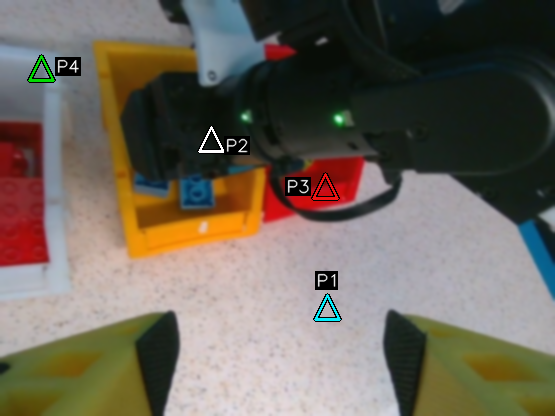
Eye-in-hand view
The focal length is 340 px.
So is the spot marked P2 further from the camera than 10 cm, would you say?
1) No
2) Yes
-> 2
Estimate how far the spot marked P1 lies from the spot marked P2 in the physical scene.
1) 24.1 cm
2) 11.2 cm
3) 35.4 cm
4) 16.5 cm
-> 1
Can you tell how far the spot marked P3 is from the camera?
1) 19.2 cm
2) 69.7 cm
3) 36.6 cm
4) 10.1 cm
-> 3
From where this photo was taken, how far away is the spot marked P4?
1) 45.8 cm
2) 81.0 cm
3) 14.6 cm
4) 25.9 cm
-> 4
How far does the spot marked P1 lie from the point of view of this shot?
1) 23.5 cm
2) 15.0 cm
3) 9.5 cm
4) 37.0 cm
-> 4
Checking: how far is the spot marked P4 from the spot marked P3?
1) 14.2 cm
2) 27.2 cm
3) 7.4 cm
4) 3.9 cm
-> 2
